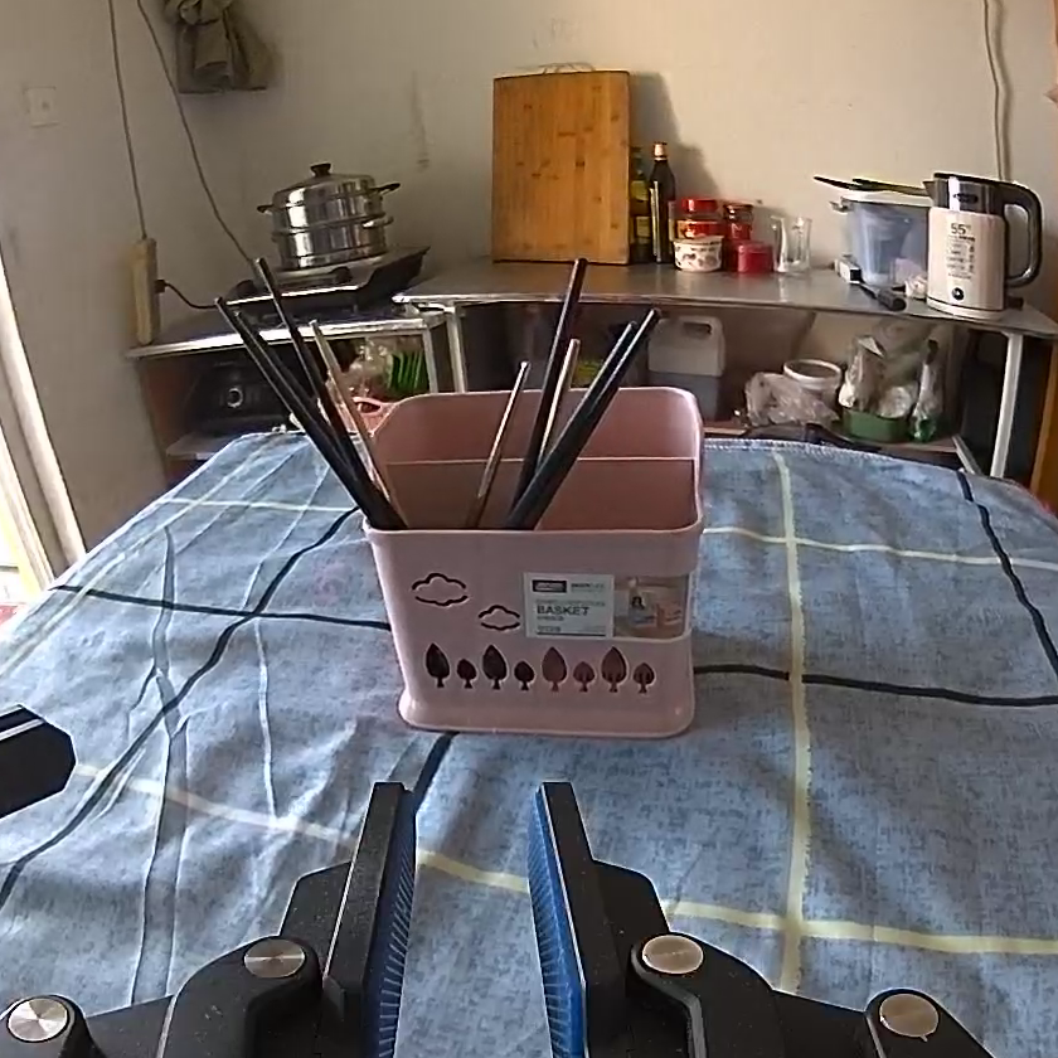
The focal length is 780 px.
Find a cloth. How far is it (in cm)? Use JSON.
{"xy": [927, 782], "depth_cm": 29.9}
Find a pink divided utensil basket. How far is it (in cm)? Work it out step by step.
Pixel: (557, 629)
Opposite edges: (375, 563), (697, 563)
Apparent size = 697 − 375 = 322 px
Actual size ≈ 13.9 cm
Distance = focal length × actual size ÷ apparent size = 780 × 13.9 ÷ 322 = 33.7 cm
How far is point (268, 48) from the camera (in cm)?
149.2
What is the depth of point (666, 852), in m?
0.298
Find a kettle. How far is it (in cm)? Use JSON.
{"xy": [970, 208], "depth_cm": 90.9}
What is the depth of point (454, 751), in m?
0.362
